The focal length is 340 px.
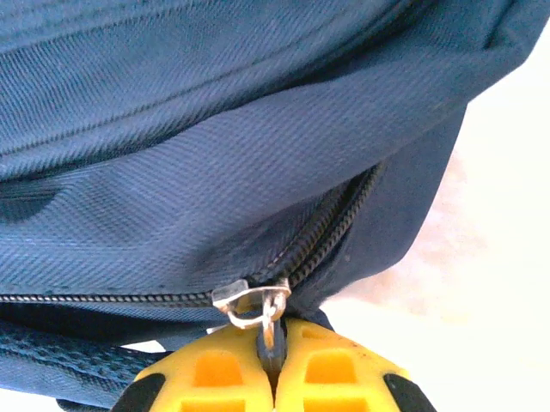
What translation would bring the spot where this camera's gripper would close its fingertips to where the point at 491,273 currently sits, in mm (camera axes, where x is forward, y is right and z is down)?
(42, 87, -10)

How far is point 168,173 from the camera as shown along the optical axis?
72 mm

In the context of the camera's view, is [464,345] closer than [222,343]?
No

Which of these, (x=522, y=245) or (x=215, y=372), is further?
(x=522, y=245)

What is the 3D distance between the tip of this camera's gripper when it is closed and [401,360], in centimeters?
7.7

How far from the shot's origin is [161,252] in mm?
70

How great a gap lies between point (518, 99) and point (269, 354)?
14.7 cm

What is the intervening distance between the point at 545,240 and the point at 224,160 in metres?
0.134

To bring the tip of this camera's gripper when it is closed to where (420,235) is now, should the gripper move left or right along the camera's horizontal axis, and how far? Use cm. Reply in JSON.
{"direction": "right", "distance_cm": 6.2}

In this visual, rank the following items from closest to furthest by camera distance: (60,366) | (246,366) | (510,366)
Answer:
1. (246,366)
2. (60,366)
3. (510,366)

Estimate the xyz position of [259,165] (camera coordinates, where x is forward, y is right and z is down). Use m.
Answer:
(0.069, -0.003, -0.009)

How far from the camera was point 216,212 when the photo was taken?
0.068 metres

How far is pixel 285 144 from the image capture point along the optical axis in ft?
0.226

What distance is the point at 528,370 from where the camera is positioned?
12.7 centimetres

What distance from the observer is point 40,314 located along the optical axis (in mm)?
90

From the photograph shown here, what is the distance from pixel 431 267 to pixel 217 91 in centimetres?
11.6

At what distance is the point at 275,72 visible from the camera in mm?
75

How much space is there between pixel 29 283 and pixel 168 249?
33 millimetres

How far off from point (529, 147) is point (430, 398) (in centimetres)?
11.1

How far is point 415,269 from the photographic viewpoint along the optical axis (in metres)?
0.144

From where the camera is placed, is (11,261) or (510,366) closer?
(11,261)

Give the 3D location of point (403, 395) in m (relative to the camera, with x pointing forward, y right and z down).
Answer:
(0.056, 0.022, 0.031)

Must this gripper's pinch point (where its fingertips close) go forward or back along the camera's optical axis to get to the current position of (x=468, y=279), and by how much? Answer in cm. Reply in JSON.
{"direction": "forward", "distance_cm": 4.4}

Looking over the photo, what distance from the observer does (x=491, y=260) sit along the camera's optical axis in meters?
0.136

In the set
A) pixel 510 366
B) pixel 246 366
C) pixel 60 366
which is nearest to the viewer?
pixel 246 366

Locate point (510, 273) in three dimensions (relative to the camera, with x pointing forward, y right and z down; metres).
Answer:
(0.133, 0.094, 0.025)

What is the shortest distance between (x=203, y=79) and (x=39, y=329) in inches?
3.17
